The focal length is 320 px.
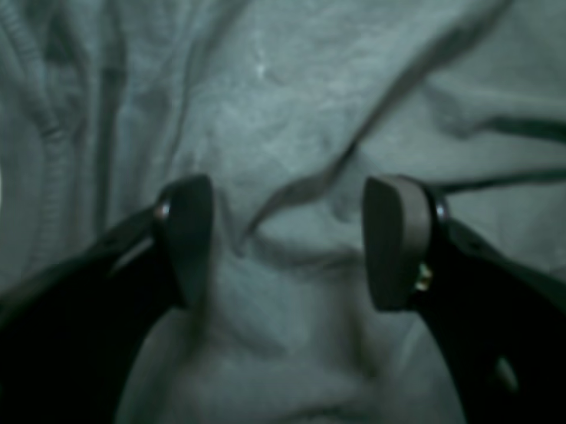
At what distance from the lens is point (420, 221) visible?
7.9 centimetres

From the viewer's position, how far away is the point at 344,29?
0.17m

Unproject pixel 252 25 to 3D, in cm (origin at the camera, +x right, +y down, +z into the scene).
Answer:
(-1.6, -9.9, 17.0)

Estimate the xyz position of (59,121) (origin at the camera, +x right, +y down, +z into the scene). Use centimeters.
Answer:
(-11.0, -4.5, 15.9)

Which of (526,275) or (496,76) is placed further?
(496,76)

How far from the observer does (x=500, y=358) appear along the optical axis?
2.49 inches

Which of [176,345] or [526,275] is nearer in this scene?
[526,275]

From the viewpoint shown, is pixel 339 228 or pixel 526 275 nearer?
pixel 526 275

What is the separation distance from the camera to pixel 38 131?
158mm

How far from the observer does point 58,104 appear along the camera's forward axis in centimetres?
15.9

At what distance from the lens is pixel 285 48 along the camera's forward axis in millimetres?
172

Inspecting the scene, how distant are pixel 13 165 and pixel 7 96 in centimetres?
3.4

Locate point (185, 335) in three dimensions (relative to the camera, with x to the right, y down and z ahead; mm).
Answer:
(-47, 61, 156)

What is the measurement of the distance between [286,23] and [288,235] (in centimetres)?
11.4

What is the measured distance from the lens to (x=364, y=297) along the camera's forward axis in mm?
166

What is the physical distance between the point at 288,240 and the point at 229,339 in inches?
2.20

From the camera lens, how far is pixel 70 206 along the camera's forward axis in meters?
0.16

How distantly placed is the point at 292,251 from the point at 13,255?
0.13 meters

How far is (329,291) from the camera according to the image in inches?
6.51

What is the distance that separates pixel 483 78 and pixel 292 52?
11.7 centimetres
